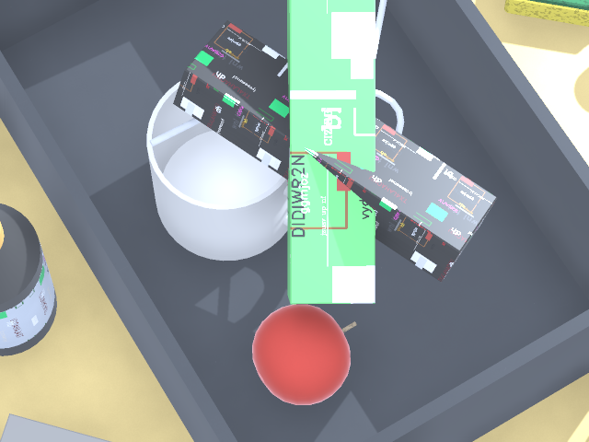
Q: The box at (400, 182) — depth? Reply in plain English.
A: Measured from the camera, the box at (400, 182) is 1.15 m away.
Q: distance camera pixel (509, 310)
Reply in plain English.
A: Pixel (509, 310) has a depth from the camera of 1.25 m.
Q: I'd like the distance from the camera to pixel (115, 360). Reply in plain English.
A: Seen from the camera, pixel (115, 360) lies at a depth of 1.24 m.
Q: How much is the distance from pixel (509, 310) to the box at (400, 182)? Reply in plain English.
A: Between pixel (509, 310) and the box at (400, 182), the distance is 0.14 m.
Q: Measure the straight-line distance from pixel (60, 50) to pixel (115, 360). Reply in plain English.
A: Pixel (60, 50) and pixel (115, 360) sit about 0.21 m from each other.
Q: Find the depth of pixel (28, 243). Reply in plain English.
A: Pixel (28, 243) appears at a camera distance of 1.16 m.
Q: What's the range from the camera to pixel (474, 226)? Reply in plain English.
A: Measured from the camera, pixel (474, 226) is 1.14 m away.
